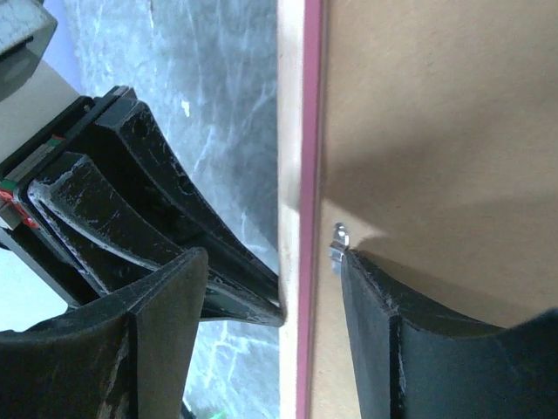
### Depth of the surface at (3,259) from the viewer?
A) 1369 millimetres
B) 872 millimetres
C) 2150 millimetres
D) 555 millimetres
D

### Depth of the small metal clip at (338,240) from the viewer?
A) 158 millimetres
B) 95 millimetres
A

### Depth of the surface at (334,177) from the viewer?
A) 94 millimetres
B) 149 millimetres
B

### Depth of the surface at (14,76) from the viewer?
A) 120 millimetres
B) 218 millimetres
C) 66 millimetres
A

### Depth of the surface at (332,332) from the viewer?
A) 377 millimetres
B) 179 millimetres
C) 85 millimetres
B

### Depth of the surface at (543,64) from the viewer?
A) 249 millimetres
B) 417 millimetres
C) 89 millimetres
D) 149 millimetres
C

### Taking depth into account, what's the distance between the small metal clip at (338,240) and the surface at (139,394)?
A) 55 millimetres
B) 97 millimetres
B

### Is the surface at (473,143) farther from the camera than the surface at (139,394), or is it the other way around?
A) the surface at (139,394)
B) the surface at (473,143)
B

